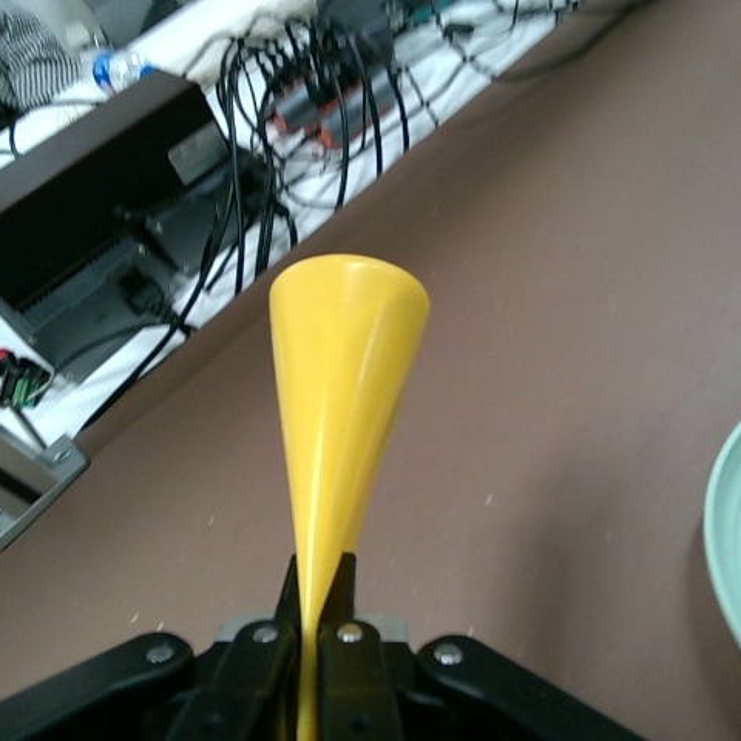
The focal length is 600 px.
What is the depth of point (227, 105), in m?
0.539
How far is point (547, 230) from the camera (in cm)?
43.4
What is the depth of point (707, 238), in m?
0.384
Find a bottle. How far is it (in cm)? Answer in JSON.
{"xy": [116, 70], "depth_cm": 82.4}
